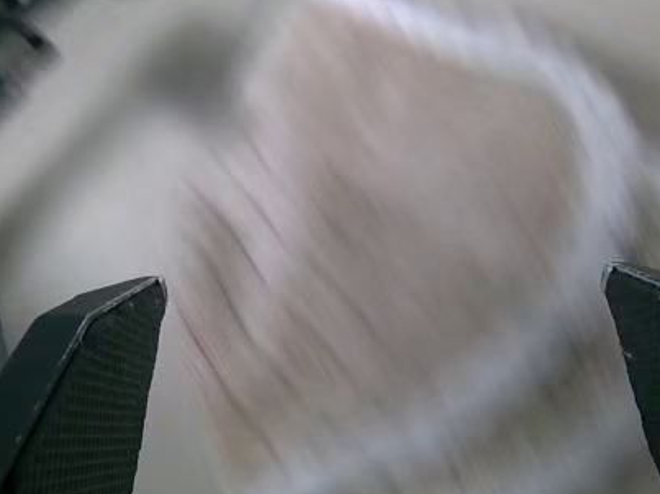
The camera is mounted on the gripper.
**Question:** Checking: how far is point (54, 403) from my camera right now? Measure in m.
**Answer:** About 0.063 meters.

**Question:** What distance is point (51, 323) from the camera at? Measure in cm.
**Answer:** About 7.4 centimeters.

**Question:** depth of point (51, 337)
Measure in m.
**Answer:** Depth: 0.071 meters.

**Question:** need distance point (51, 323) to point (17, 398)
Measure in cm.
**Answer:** Best guess: 1.3 centimeters.

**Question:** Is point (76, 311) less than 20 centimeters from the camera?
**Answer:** yes

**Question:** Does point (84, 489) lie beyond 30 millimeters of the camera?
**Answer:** yes

